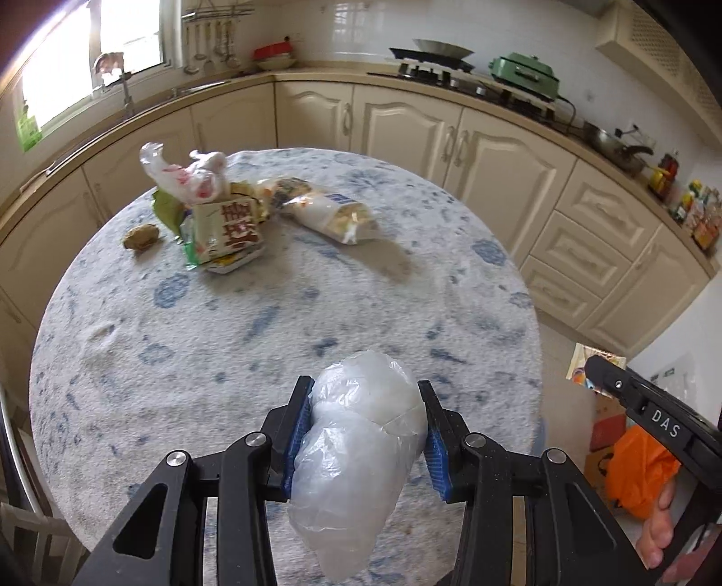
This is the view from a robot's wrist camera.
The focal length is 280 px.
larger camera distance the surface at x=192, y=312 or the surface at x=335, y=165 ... The surface at x=335, y=165
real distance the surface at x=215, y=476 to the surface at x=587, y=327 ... 1.467 meters
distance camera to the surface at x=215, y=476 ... 0.065 meters
